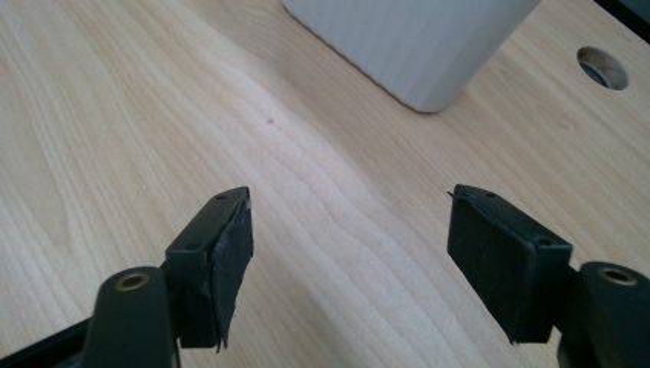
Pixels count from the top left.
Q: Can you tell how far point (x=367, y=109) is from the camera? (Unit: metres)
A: 0.211 m
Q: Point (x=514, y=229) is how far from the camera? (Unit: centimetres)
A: 7.2 cm
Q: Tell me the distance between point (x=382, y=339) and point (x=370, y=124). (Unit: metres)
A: 0.121 m
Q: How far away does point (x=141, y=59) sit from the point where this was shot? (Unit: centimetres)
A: 19.2 cm
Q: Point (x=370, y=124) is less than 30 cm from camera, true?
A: yes
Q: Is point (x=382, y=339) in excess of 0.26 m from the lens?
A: no
